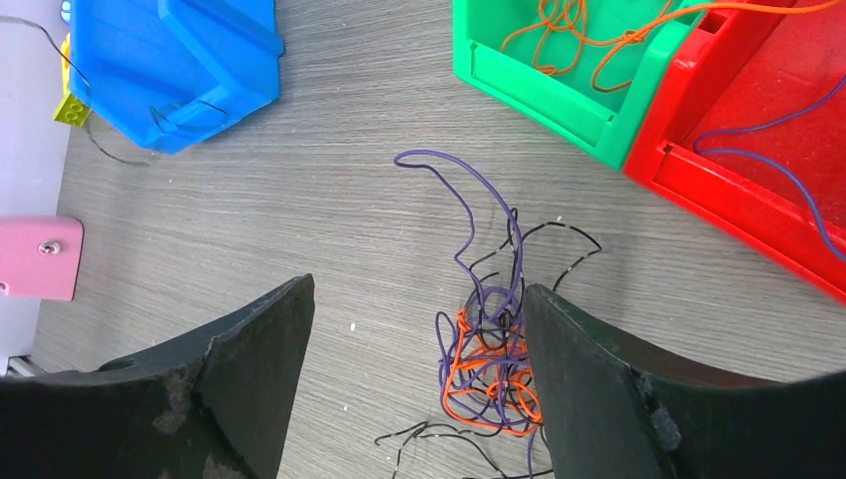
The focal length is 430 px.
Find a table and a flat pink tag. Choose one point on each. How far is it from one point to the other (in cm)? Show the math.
Table: pixel (329, 200), depth: about 35.6 cm
Flat pink tag: pixel (38, 257), depth: about 54.4 cm
Offset across the image: about 41.8 cm
Depth offset = 54.4 - 35.6 = 18.8 cm
Total distance = sqrt(offset across the image^2 + depth offset^2) = sqrt(41.8^2 + 18.8^2) = 45.8 cm
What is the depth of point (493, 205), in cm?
28.3
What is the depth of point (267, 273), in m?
0.39
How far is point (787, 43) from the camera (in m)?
0.21
